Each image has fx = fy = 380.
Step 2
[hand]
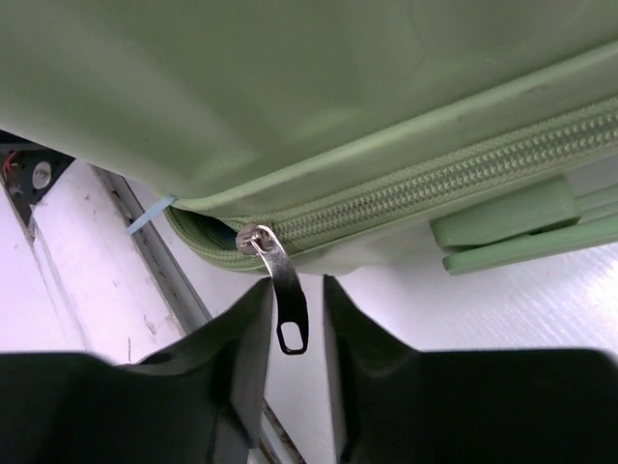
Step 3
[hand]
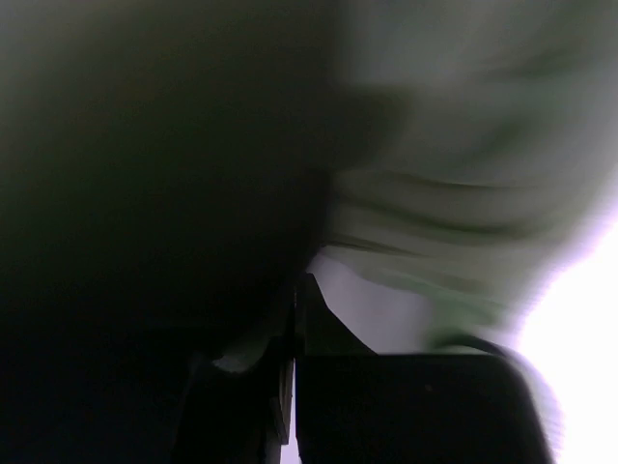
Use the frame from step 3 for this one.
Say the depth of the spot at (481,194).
126 mm
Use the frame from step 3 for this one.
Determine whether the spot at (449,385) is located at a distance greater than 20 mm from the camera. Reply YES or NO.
YES
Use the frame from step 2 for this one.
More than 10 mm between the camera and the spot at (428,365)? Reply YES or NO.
YES
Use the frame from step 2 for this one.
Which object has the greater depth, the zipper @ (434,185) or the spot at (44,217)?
the spot at (44,217)
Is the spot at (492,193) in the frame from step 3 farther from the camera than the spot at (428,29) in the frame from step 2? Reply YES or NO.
YES
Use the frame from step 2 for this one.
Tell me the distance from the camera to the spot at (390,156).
99 mm
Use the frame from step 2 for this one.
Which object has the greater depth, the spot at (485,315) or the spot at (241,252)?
the spot at (485,315)
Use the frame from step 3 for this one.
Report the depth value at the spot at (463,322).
140 mm
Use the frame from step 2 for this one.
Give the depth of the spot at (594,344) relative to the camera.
183 mm
